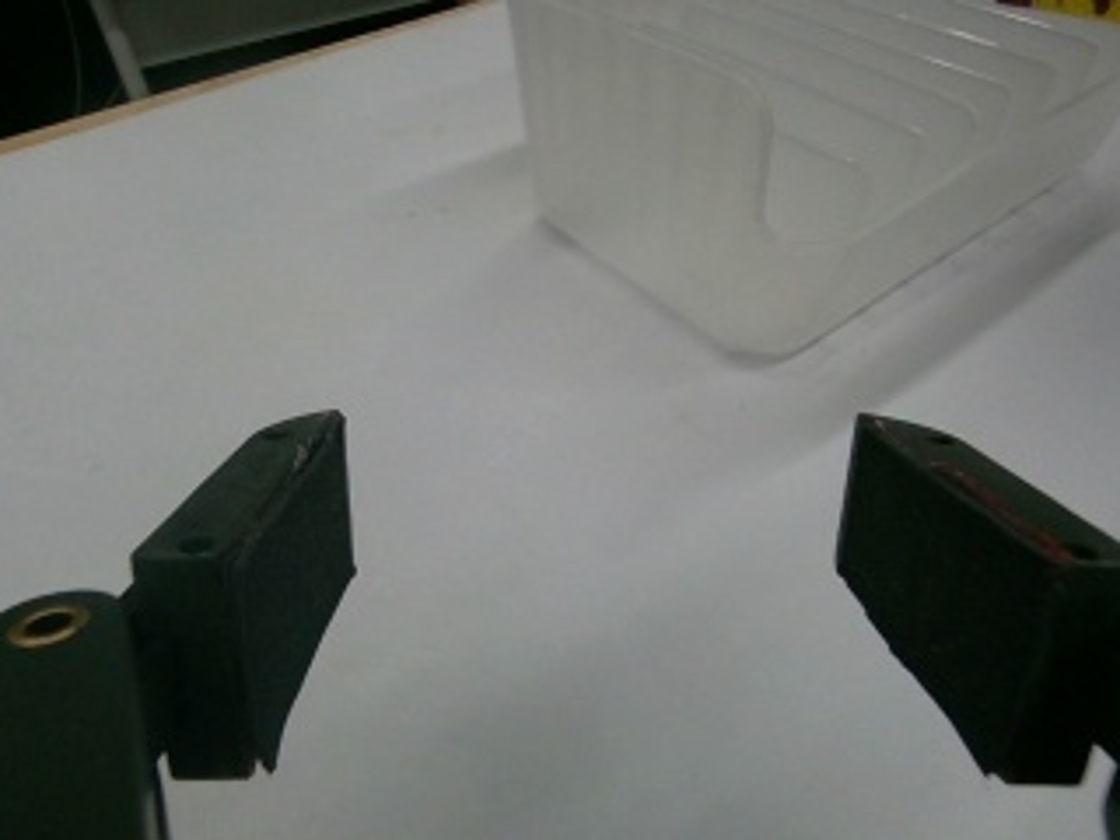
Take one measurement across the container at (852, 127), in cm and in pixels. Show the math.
Physical span: about 21.1 cm
Edges: (537, 178), (1062, 178)
Span in the image = 1062 - 537 = 525 px
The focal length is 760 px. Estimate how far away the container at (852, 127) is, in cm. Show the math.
Depth = focal length * physical span / span in the image = 760 * 21.1 / 525 = 30.5 cm
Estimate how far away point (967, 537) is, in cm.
7.8
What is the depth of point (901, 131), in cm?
30.7
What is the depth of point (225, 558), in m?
0.07
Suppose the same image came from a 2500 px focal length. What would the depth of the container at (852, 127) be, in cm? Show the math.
Depth = focal length * physical span / span in the image = 2500 * 21.1 / 525 = 100.5 cm
